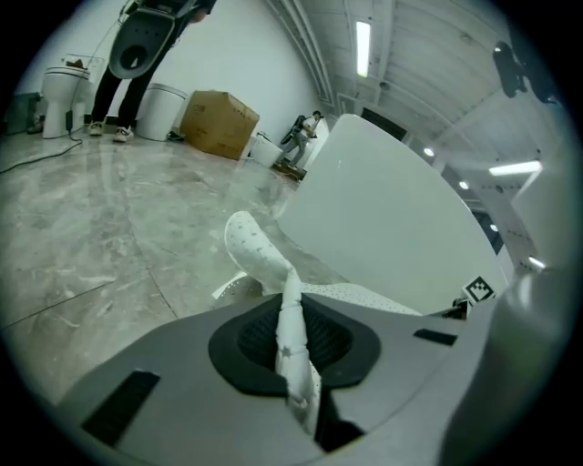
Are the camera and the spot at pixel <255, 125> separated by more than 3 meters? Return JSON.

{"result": false}

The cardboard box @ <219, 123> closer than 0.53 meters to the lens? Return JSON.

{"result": false}

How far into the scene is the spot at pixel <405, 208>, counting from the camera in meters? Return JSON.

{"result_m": 0.406}

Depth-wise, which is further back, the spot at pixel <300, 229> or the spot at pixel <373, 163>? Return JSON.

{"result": "spot at pixel <300, 229>"}

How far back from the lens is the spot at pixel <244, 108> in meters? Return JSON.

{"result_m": 1.144}

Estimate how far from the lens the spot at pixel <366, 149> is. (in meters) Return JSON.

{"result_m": 0.418}

